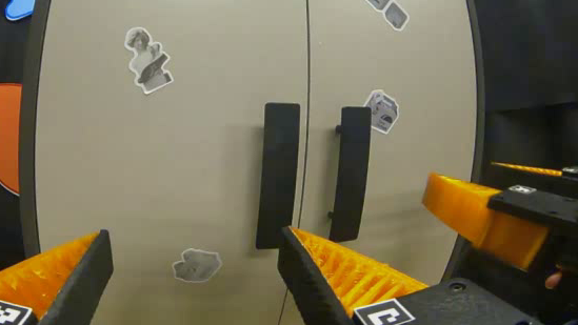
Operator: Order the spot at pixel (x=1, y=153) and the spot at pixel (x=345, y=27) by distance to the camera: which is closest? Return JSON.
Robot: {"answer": "spot at pixel (x=345, y=27)"}
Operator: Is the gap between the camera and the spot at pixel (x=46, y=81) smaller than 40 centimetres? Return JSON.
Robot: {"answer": true}
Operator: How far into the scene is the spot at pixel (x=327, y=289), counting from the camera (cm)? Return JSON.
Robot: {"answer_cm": 11}
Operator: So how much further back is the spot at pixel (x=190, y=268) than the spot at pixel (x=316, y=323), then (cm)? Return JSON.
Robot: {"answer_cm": 19}
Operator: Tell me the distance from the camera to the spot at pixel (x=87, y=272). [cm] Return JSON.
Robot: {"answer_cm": 11}
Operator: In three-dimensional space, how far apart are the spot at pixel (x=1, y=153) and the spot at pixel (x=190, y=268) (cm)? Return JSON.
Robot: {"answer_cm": 54}
